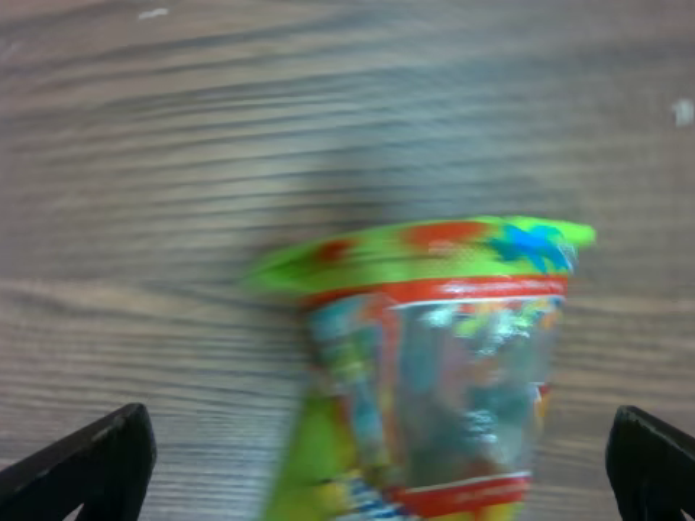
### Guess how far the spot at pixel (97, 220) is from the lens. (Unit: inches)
8.2

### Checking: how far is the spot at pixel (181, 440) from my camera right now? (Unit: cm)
21.6

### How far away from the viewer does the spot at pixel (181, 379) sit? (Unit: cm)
21.3

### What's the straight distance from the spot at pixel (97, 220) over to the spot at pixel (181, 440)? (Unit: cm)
10.4

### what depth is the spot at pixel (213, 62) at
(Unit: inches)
7.9

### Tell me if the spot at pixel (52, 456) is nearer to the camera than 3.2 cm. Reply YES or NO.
NO

